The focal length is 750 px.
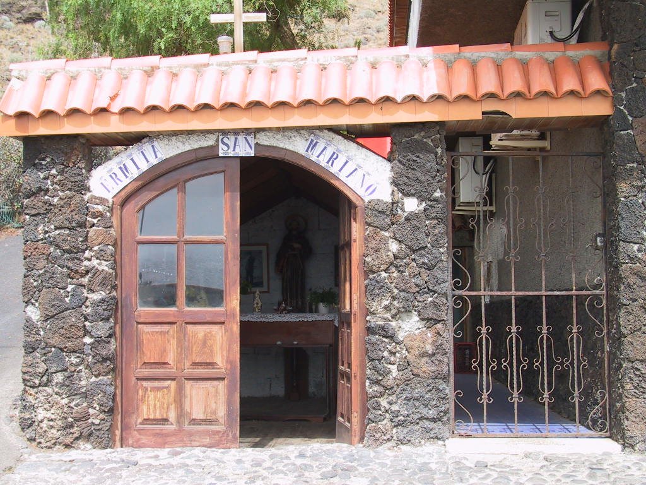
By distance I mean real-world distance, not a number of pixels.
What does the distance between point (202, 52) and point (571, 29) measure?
8990mm

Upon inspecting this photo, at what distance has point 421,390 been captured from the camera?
6.36 meters

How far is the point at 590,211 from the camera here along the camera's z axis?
7043 millimetres

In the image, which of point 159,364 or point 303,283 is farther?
point 303,283

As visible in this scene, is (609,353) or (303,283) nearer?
(609,353)

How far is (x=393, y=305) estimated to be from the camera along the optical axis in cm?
643

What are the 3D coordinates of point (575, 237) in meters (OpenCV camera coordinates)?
(2.52, -0.05, 7.47)

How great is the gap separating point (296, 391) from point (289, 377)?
9.6 inches

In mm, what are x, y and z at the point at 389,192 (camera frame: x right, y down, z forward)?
(579, -431, 6500)

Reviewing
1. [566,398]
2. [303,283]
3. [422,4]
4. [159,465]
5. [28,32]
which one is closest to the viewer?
[159,465]

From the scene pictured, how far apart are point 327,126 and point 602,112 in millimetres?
2334

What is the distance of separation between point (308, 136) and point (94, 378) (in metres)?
2.83

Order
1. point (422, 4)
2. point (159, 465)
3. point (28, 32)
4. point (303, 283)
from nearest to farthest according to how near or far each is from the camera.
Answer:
point (159, 465), point (422, 4), point (303, 283), point (28, 32)

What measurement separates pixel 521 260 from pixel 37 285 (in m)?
6.06

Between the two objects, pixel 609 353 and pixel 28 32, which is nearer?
pixel 609 353

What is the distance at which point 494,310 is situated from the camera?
1064cm

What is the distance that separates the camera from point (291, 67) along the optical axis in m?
6.62

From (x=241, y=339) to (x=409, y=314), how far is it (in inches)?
160

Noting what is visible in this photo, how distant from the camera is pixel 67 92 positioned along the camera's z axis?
21.5ft

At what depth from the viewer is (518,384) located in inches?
382

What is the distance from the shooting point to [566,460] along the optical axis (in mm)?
5953

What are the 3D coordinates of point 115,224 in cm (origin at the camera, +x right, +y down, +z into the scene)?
(-185, -16, 665)

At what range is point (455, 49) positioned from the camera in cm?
655
